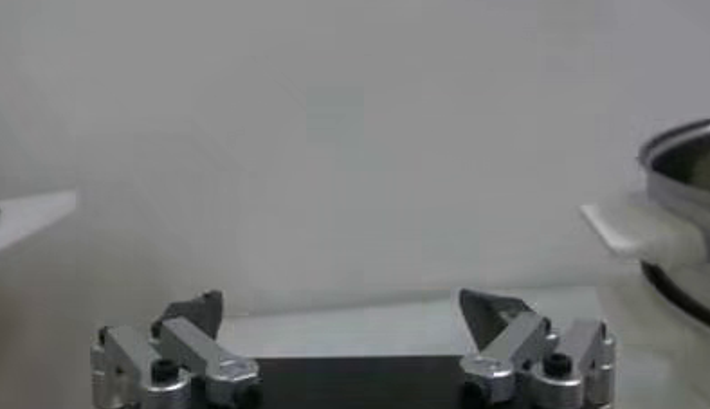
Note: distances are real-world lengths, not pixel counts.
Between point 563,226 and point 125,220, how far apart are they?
549mm

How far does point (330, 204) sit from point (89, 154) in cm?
32.4

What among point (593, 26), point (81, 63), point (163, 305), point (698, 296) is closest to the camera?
point (698, 296)

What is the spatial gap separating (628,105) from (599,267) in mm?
191

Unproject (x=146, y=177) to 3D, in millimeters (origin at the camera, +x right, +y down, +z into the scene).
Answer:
(-271, -35, 748)

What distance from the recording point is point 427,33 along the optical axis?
26.32 inches

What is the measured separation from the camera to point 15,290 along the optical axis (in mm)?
810

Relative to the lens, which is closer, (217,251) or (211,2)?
(211,2)

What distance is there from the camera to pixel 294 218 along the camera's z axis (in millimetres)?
742

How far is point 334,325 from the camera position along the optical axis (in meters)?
0.712

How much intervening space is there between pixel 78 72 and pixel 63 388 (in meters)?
0.455

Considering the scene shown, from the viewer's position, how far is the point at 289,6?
0.675m

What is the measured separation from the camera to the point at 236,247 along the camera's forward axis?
29.90 inches

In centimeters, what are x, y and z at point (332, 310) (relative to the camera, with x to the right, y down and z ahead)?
(-3.1, 13.2, 75.7)

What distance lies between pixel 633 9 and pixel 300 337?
1.690 ft

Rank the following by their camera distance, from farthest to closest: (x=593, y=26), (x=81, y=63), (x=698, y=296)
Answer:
(x=81, y=63)
(x=593, y=26)
(x=698, y=296)

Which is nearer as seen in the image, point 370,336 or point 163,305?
point 370,336

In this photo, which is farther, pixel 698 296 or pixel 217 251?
pixel 217 251

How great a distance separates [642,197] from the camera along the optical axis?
36.9 cm

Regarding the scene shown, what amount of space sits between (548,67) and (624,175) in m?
0.151

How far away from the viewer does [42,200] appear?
0.643m

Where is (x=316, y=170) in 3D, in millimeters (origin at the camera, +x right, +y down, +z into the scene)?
(-49, -43, 724)

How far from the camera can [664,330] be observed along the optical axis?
34.3 centimetres
